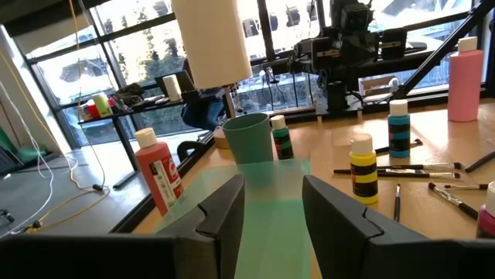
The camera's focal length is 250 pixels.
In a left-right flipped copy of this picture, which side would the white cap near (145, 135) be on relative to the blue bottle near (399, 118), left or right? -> right
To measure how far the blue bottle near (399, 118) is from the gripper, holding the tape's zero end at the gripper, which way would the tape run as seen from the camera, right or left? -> right
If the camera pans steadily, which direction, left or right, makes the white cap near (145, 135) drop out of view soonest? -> right
